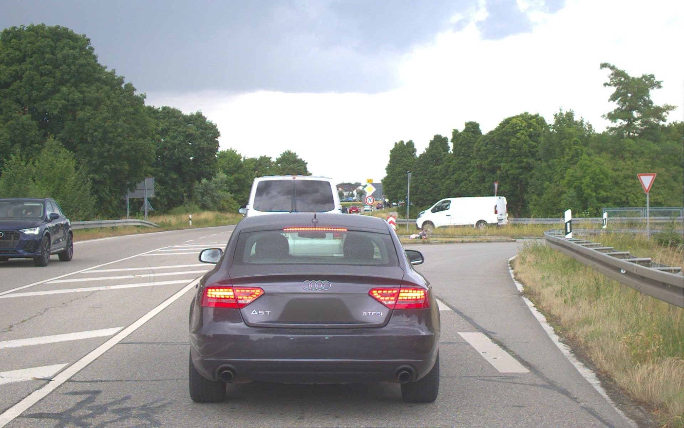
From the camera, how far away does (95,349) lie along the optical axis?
12316 mm

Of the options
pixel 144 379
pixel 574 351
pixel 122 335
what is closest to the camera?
pixel 144 379

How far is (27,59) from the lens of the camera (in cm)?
7308

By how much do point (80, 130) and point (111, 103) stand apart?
2695 millimetres

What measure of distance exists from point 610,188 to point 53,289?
5364cm

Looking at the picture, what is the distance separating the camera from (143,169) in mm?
73759

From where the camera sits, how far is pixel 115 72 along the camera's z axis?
72588mm

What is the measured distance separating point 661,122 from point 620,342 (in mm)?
64688

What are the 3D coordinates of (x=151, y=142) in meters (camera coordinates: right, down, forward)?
(-11.09, -3.89, 71.75)

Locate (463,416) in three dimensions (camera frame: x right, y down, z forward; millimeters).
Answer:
(876, 1456, 8647)

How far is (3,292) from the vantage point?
1964cm

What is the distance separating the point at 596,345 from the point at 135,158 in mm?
61235

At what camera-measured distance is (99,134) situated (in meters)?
69.9

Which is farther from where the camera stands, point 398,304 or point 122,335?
point 122,335

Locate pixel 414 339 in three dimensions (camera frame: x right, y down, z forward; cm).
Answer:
(49, 85, 803)

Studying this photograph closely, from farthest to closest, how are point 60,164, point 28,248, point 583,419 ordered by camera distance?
point 60,164
point 28,248
point 583,419

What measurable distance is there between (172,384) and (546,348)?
14.1 feet

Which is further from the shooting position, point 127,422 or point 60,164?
point 60,164

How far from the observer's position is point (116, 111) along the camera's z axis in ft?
230

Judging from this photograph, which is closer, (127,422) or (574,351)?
(127,422)

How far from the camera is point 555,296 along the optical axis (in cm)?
1801

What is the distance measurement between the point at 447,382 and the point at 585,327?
3932 millimetres

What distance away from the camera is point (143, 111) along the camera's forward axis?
71096mm
